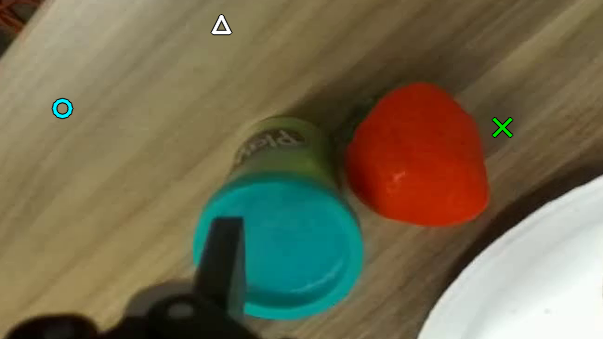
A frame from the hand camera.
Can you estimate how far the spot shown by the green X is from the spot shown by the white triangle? 104 mm
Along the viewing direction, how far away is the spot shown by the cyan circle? 241 mm
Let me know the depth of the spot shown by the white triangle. 224 mm
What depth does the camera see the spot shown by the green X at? 240 mm
